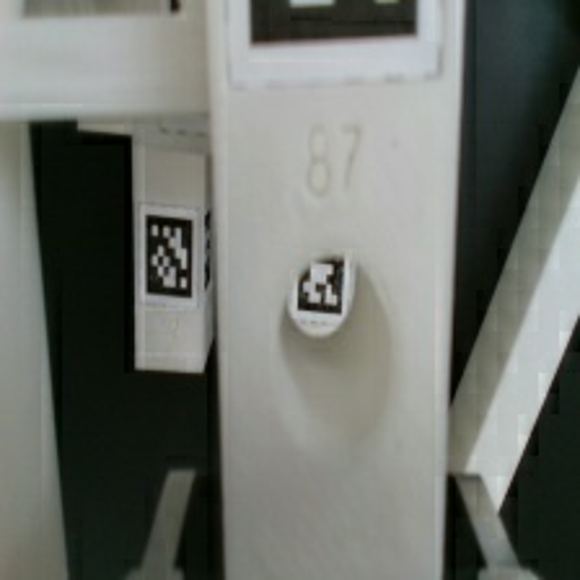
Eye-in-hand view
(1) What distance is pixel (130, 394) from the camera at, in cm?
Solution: It's roughly 22.0 centimeters from the lens.
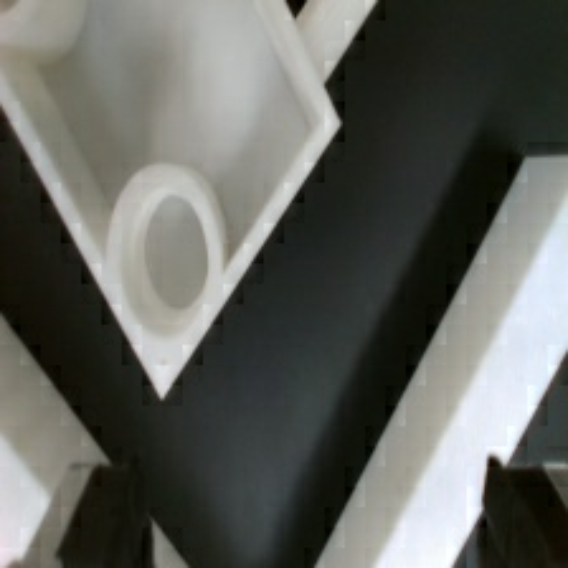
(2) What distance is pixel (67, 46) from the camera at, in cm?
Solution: It's roughly 13.7 centimeters from the lens.
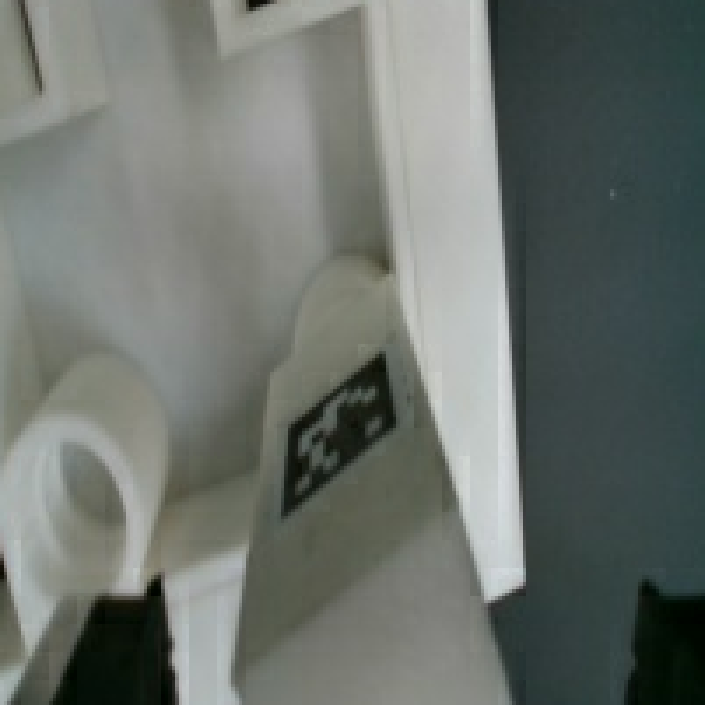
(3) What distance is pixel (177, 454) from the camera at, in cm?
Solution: It's roughly 15.8 centimeters from the lens.
